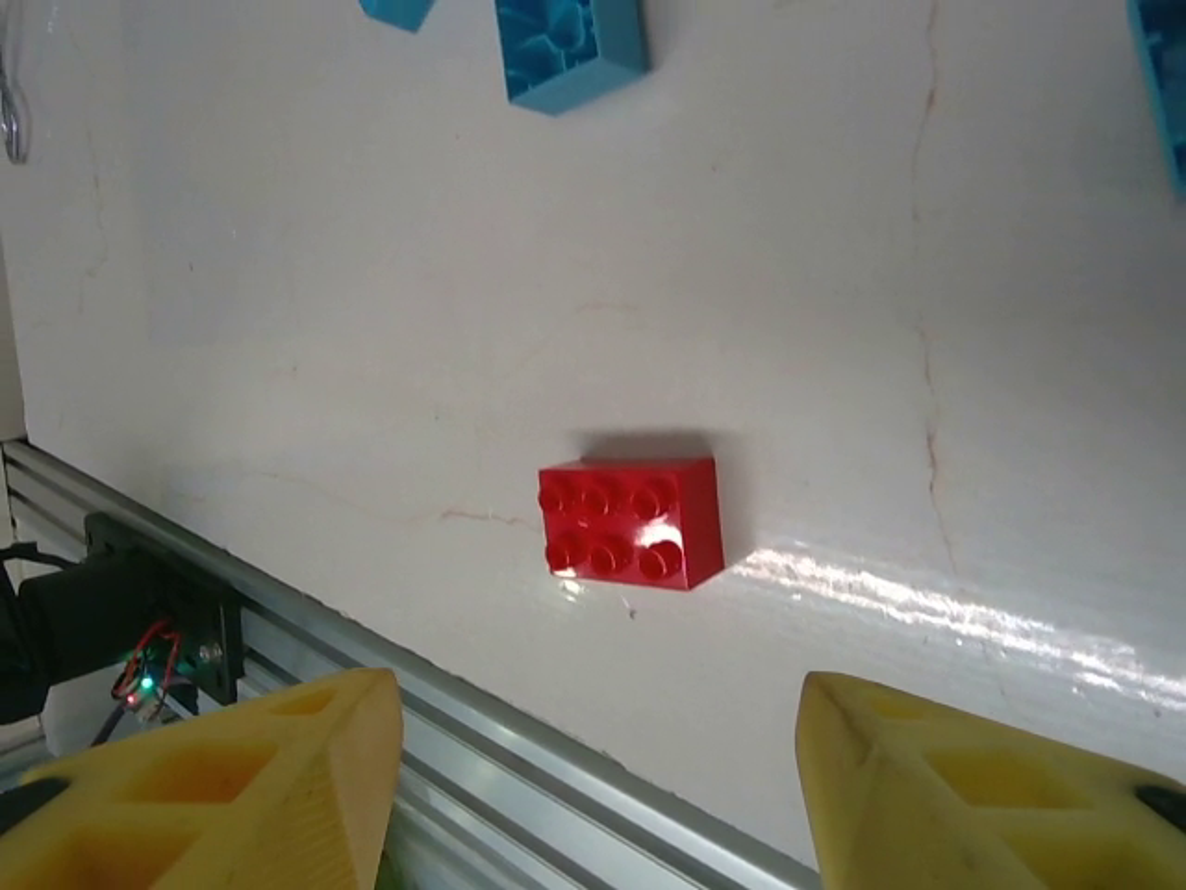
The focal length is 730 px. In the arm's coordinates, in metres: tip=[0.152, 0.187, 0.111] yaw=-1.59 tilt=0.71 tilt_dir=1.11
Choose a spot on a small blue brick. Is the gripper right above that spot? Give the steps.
Small blue brick: pixel (569, 50)
Spot straight below the gripper: (861, 525)
Error right in the picture ≈ -0.077 m
Error up in the picture ≈ 0.117 m
Picture right, in the arm's axes = (cos(yaw), sin(yaw)) = (cos(-1.59), sin(-1.59)) = (-0.019, -1.000)
Picture up, in the arm's axes = (-sin(yaw), cos(yaw)) = (1.000, -0.019)
Move = error right * picture right + error up * picture up = -0.077 * (-0.019, -1.000) + 0.117 * (1.000, -0.019) = (0.118, 0.075) m
Goal = tip + move = (0.152, 0.187) + (0.118, 0.075) = (0.270, 0.262) m
Length of the move = sqrt(0.118^2 + 0.075^2) = 0.140 m
Lined up (within 0.02 m)? 0.140 >= 0.02, so no
